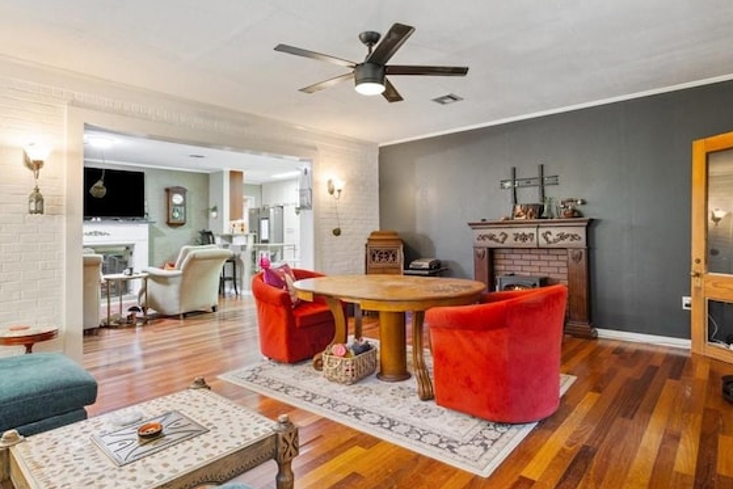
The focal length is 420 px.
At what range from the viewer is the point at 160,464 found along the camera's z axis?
140 centimetres

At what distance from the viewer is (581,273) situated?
4430 mm

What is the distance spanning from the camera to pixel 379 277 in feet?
13.1

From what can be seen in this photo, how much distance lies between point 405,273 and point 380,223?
1.13m

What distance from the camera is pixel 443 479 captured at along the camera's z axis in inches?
78.0

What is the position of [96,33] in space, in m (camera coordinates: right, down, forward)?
(-1.86, -1.46, 2.89)

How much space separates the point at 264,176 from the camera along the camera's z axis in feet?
33.1

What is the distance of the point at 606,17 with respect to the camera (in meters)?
2.65

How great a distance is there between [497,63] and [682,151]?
215 centimetres

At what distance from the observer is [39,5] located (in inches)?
100

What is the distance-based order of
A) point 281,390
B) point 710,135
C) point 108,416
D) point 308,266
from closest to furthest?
point 108,416
point 281,390
point 710,135
point 308,266

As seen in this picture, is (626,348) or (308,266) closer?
(626,348)

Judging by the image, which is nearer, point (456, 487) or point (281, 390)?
point (456, 487)

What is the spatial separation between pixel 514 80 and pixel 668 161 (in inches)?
70.1

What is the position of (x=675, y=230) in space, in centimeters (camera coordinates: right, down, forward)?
(305, -14, 402)

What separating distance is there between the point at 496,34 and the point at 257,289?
111 inches

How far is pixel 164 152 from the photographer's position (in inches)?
284

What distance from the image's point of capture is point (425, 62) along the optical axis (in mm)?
3328

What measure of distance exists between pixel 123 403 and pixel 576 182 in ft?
15.6

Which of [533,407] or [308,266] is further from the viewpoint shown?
[308,266]

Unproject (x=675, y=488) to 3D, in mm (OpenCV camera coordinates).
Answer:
(1385, 1090, 1851)

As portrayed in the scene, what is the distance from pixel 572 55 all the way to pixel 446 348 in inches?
98.9

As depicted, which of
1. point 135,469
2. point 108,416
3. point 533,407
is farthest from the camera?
point 533,407
